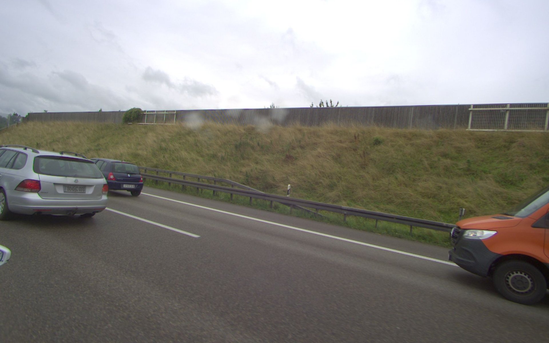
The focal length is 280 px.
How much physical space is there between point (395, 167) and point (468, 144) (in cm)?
542

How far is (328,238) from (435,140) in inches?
591

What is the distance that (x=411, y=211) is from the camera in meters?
14.4

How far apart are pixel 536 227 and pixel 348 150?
15.8 metres

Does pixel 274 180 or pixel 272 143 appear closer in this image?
pixel 274 180

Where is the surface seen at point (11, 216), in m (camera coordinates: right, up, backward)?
(-5.61, -0.76, -5.98)

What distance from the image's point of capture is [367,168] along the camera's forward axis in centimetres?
1821

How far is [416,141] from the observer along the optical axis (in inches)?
767

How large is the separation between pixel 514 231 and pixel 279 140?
64.4 ft

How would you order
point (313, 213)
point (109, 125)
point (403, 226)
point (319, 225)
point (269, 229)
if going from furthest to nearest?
point (109, 125)
point (313, 213)
point (403, 226)
point (319, 225)
point (269, 229)

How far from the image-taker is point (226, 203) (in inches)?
572

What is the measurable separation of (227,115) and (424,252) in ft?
90.4

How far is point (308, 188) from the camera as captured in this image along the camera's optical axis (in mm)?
17703

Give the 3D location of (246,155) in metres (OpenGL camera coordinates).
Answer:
(-2.45, 1.86, -23.23)

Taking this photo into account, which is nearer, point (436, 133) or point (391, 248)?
point (391, 248)

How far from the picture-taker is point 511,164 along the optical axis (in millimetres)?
15801

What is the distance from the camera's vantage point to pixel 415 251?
800 centimetres

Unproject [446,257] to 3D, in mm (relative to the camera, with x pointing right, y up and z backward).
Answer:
(4763, -2089, -7870)

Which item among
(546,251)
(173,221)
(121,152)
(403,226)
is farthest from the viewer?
(121,152)

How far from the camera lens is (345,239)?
28.1 ft

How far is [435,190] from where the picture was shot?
15.0 metres

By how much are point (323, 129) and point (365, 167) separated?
687cm

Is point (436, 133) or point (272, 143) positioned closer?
point (436, 133)
